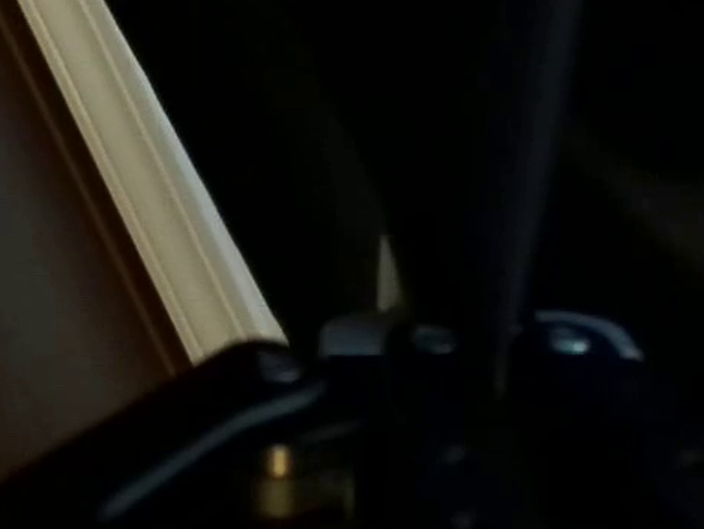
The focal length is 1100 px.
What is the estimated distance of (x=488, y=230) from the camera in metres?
0.15

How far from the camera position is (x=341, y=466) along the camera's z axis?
0.413 feet

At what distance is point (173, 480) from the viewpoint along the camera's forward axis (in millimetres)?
103

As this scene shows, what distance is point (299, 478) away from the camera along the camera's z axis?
0.405 feet

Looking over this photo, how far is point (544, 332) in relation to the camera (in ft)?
0.44
